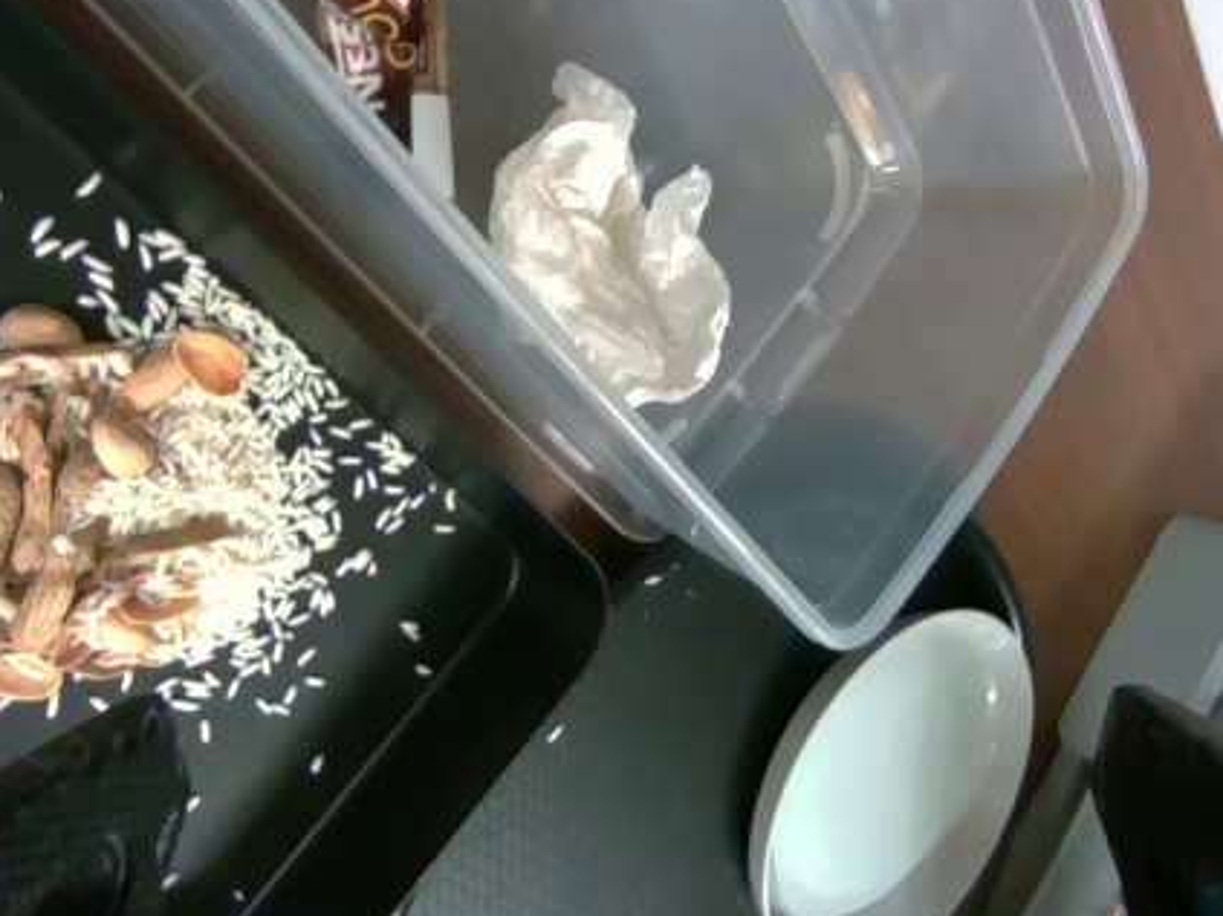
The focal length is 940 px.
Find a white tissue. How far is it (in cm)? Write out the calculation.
Pixel: (608, 258)
Edges: (524, 143), (722, 342)
Size in the image = √((722 - 524)² + (342 - 143)²) = 281 px
Real size ≈ 7.3 cm
Distance from the camera = focal length · real size / size in the image = 940 · 7.3 / 281 = 24.4 cm
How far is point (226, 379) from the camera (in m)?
0.24
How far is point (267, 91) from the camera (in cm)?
20.0
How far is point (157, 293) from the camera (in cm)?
23.0
